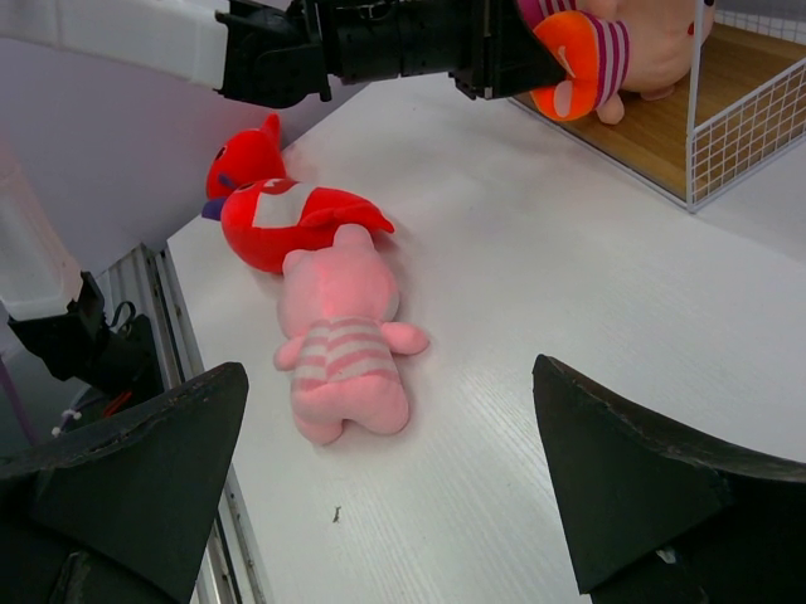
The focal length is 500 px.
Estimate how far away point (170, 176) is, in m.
0.758
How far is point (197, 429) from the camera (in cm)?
11.3
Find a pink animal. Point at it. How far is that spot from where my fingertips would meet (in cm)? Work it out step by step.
Where the fingertips would meet: pixel (387, 370), depth: about 14.9 cm
Pink animal: pixel (336, 308), depth: about 41.8 cm
Forward = object depth - fingertip depth = 41.8 - 14.9 = 26.9 cm
Right of the fingertips: about -5.2 cm
Down from the fingertips: about -1.7 cm
Total distance = sqrt(forward^2 + right^2 + down^2) = sqrt(26.9^2 + (-5.2)^2 + (-1.7)^2) = 27.5 cm
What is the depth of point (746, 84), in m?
0.445
